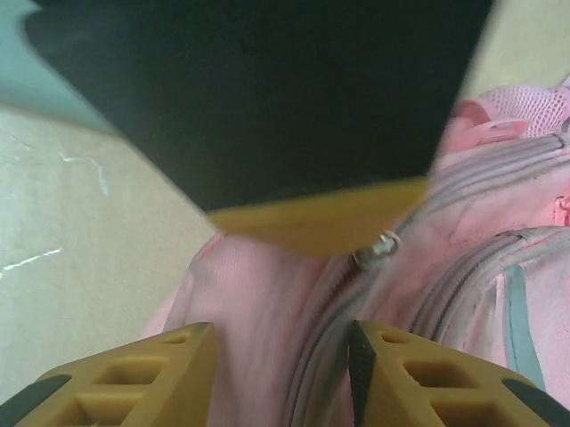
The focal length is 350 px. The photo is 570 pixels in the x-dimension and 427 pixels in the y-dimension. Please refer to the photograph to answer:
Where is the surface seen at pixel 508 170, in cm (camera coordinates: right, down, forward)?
(9.9, -1.9, 15.3)

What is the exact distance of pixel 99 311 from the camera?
0.165 m

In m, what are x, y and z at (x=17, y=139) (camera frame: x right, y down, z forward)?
(-0.127, -0.035, 0.163)

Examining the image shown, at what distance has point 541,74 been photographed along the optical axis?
12.72 inches

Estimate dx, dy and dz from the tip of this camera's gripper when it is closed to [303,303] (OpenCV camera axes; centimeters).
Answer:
(0.4, -0.9, 0.8)

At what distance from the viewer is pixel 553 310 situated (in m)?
0.151

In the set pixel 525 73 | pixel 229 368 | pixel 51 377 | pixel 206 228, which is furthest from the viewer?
pixel 525 73

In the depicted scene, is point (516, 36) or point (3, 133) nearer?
point (3, 133)

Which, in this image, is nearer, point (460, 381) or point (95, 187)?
point (460, 381)

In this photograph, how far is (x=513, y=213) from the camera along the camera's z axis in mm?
152

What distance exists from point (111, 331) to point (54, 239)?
0.051m

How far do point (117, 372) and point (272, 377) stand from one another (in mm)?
45

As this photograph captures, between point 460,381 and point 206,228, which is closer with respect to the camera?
point 460,381

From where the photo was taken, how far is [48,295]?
0.518ft

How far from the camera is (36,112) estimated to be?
6.53 inches

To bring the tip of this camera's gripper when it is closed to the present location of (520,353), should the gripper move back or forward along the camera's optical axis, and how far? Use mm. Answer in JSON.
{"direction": "forward", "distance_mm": 44}

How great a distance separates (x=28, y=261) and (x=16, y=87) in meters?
0.079

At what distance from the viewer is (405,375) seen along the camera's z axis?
0.214 feet

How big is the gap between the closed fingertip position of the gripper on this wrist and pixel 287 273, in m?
0.020

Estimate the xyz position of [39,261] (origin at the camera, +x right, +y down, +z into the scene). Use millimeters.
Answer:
(-114, 22, 159)

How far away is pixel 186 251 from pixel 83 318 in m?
0.056

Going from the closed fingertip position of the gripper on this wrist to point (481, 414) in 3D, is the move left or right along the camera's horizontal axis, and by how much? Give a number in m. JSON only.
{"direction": "right", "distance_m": 0.033}

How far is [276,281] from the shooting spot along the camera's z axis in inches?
4.08

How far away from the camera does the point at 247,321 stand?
0.330 feet

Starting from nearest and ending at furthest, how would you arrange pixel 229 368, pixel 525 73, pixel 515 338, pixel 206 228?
pixel 229 368, pixel 515 338, pixel 206 228, pixel 525 73

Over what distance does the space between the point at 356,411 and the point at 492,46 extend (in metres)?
0.334
